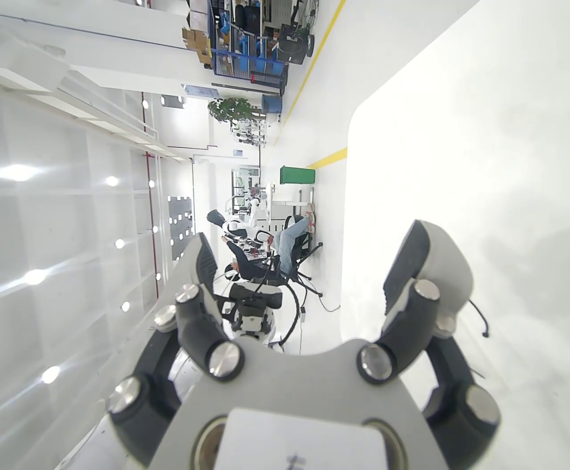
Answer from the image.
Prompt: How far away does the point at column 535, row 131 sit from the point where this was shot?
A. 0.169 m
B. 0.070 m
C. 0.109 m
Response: A.

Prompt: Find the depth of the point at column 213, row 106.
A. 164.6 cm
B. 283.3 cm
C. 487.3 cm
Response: C.

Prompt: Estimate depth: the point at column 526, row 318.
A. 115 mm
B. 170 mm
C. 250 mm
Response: B.

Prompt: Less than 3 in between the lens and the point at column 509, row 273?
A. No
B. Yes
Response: A.

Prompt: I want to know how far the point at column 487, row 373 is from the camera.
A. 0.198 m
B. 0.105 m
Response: A.

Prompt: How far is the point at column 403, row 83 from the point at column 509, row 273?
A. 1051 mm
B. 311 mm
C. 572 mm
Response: B.

